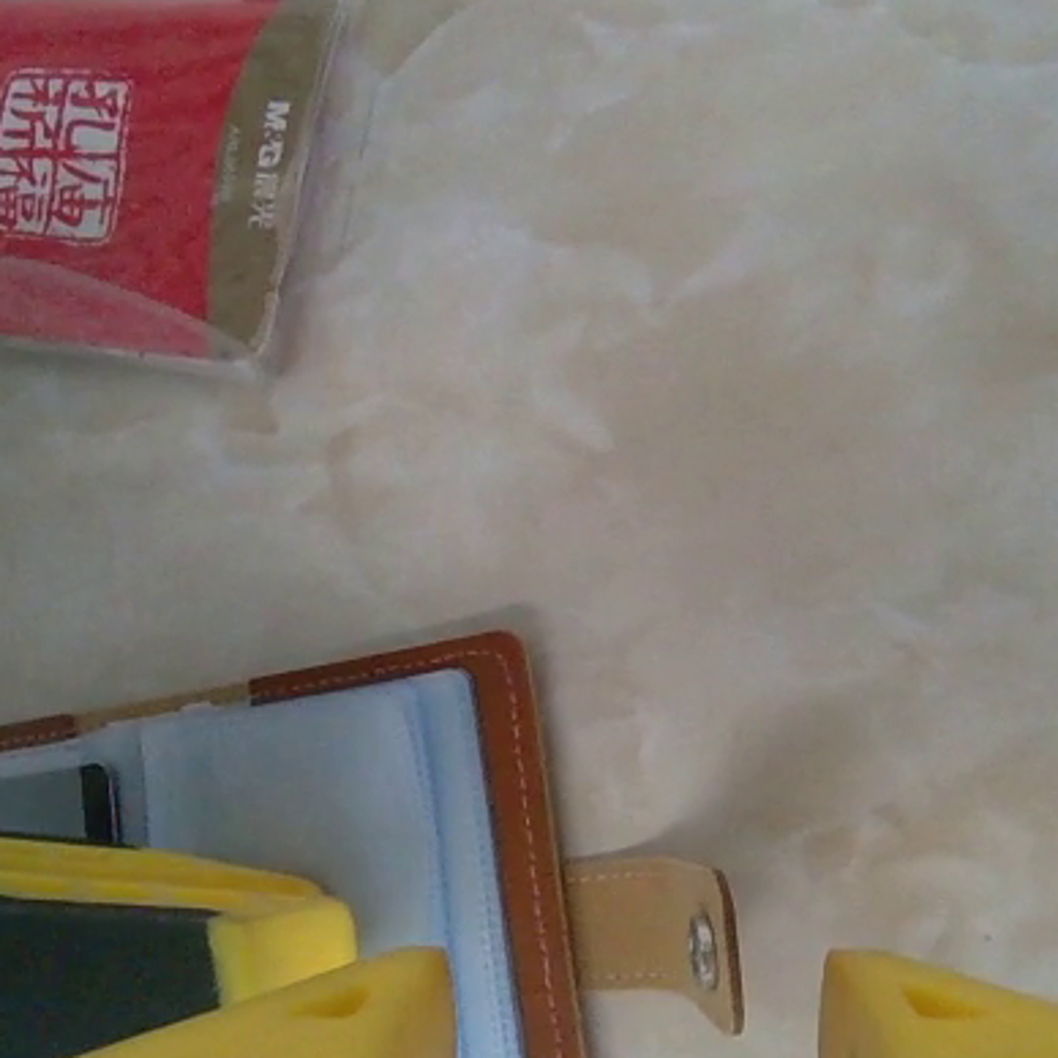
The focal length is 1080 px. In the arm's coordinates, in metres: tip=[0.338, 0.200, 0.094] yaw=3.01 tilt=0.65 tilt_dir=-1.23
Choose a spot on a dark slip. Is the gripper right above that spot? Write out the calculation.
Dark slip: at (14, 805)
Where the gripper would land: (810, 874)
Gap right in the image ≈ -0.154 m
Gap up in the image ≈ 0.009 m
Image right, in the arm's axes = (cos(yaw), sin(yaw)) = (cos(3.01), sin(3.01)) = (-0.991, 0.131)
Image up, in the arm's axes = (-sin(yaw), cos(yaw)) = (-0.131, -0.991)
Move = gap right * image right + gap up * image up = -0.154 * (-0.991, 0.131) + 0.009 * (-0.131, -0.991) = (0.151, -0.029) m
Goal = tip + move = (0.338, 0.200) + (0.151, -0.029) = (0.489, 0.171) m
Distance to move = sqrt(0.151^2 + (-0.029)^2) = 0.154 m
Lined up (within 0.02 m)? 0.154 >= 0.02, so no
